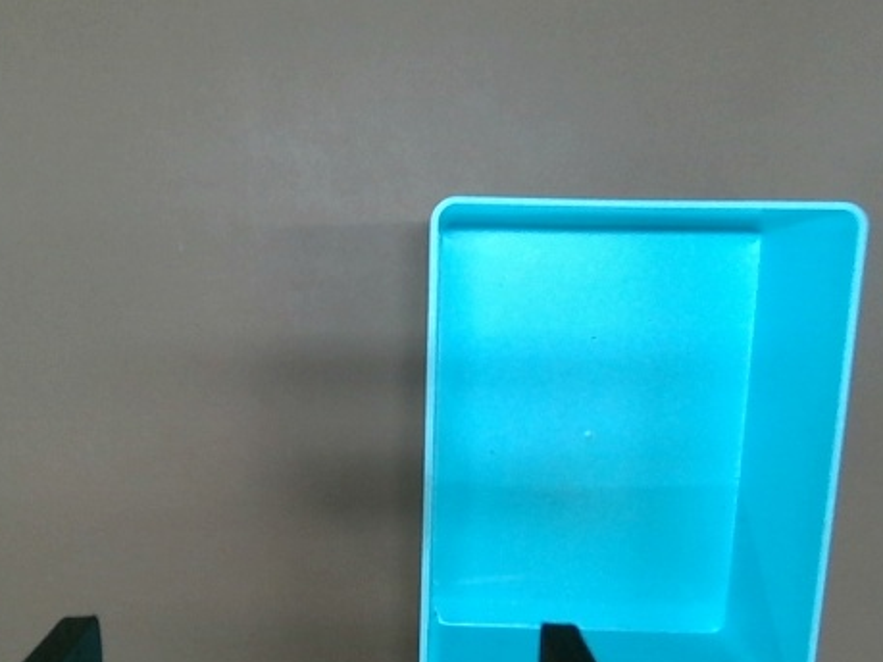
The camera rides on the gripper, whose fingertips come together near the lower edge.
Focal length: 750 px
1. What's the horizontal offset of the blue box at x=637, y=358 from the tool tip in this view? In centimeters, please. A rough figure will do.
20 cm right.
2. How far into the scene is the blue box at x=637, y=358, counting from the camera? In centimeters, please. A rough figure will do.
Approx. 52 cm.
3. Up or down, going by the wrist camera, to point the end effector at the blue box at x=637, y=358?
Up.
